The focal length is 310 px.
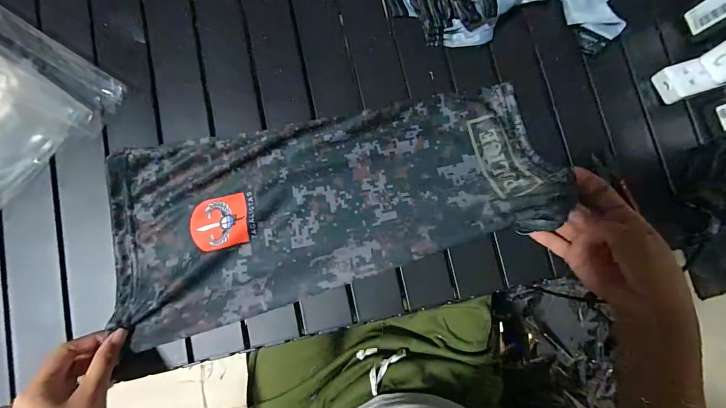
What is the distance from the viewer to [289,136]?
0.355 meters

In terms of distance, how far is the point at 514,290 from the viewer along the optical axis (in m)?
0.642

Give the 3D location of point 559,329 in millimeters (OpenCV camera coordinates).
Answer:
(385, 245, 607)

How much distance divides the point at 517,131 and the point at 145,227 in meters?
0.432

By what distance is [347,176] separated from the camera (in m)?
0.357

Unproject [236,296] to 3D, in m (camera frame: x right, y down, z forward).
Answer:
(-0.123, 0.090, 0.302)

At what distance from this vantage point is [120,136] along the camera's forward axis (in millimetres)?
353

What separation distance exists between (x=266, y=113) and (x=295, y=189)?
0.096 m

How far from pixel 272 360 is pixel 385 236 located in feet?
0.719

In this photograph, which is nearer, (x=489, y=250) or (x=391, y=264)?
(x=391, y=264)

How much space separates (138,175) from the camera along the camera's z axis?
34.0 cm

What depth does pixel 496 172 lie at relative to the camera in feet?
1.151

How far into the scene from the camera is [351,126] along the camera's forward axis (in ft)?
1.174

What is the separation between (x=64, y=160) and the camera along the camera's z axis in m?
0.343

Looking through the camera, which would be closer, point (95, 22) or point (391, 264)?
point (391, 264)

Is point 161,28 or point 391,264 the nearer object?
point 391,264

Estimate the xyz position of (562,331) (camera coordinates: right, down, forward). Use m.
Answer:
(0.388, 0.249, 0.604)

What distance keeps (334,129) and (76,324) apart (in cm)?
34.7

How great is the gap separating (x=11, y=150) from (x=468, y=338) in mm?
583

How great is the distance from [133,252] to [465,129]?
1.299 feet

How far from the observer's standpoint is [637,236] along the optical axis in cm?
27.1
